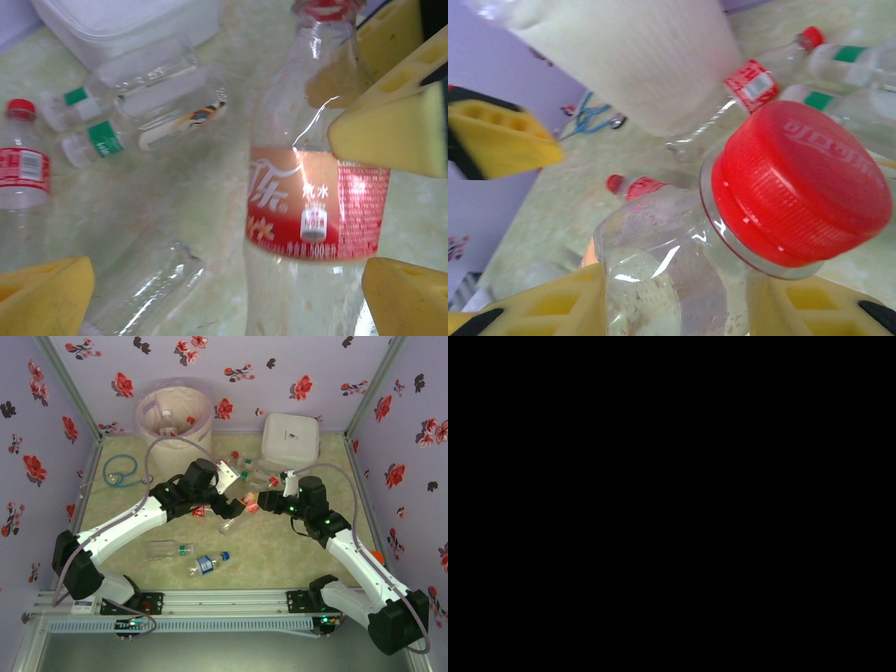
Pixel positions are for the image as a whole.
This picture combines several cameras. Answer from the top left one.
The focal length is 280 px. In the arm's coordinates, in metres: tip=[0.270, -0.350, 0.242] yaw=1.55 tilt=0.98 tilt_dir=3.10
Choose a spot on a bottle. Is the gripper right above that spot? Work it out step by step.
Bottle: at (314, 203)
Spot straight below the gripper: (219, 290)
Error right in the picture: about 0.035 m
Error up in the picture: about 0.021 m
Picture right, in the arm's axes = (cos(yaw), sin(yaw)) = (cos(1.55), sin(1.55)) = (0.021, 1.000)
Picture up, in the arm's axes = (-sin(yaw), cos(yaw)) = (-1.000, 0.021)
Move = error right * picture right + error up * picture up = 0.035 * (0.021, 1.000) + 0.021 * (-1.000, 0.021) = (-0.020, 0.035) m
Target = tip + move = (0.270, -0.350) + (-0.020, 0.035) = (0.250, -0.315) m
Distance to move = sqrt((-0.020)^2 + 0.035^2) = 0.040 m
Lined up (within 0.02 m)? 0.040 >= 0.02, so no
